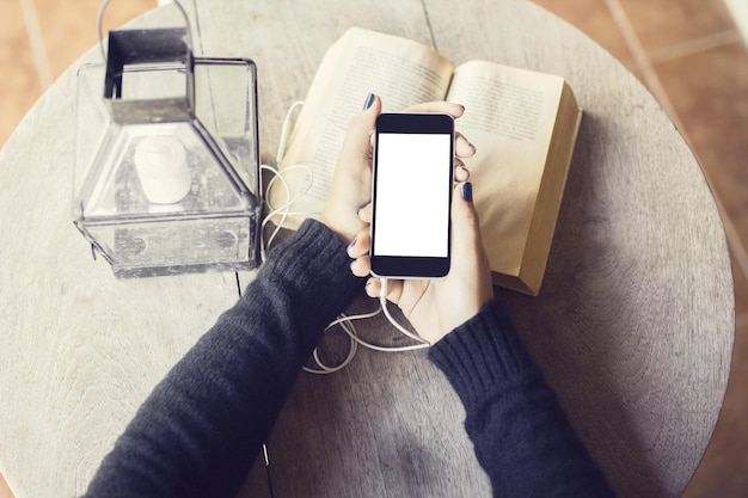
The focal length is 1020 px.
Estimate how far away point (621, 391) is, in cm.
84.4
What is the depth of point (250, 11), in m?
0.946
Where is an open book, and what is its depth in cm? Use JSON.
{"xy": [490, 123], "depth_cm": 89.8}
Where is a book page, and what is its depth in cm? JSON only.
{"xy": [507, 149], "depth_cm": 89.0}
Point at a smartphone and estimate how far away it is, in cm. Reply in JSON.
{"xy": [412, 195], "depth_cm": 82.2}
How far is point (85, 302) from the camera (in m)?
0.848
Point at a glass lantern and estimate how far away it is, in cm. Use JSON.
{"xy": [169, 157], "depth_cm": 74.5}
